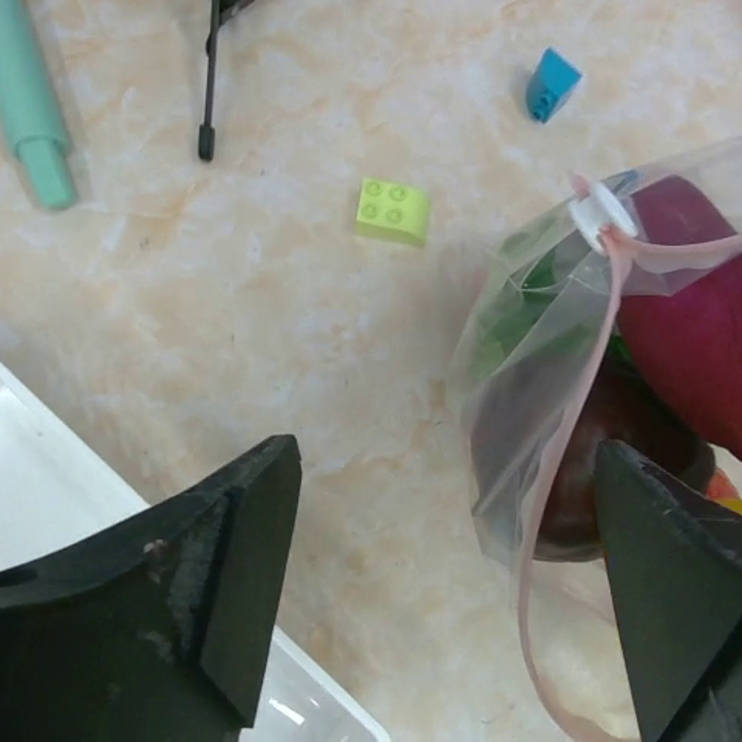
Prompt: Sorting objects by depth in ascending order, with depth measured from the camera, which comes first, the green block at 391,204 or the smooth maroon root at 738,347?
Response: the smooth maroon root

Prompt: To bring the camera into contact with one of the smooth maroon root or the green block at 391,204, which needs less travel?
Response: the smooth maroon root

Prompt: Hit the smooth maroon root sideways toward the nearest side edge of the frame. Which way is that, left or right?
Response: right

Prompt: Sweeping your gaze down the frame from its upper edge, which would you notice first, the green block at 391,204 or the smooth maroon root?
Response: the green block

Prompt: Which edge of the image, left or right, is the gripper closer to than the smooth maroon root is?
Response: left

